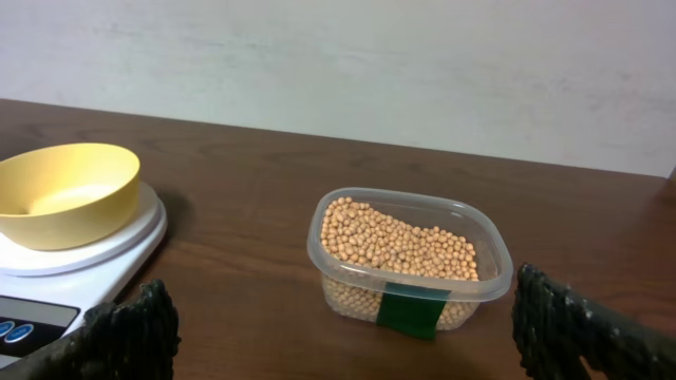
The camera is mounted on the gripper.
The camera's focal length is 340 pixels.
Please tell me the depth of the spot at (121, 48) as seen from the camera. ~571 mm
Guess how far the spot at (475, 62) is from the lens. ~546 mm
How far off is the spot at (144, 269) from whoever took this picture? ~320 mm
